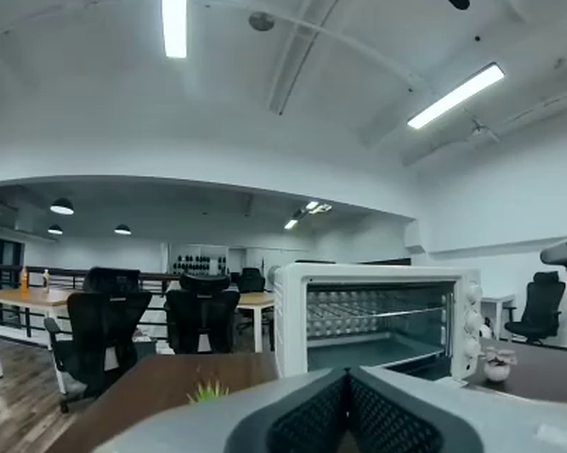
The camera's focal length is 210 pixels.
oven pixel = x=368, y=315
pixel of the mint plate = not in the image
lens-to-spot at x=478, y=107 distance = 6ft
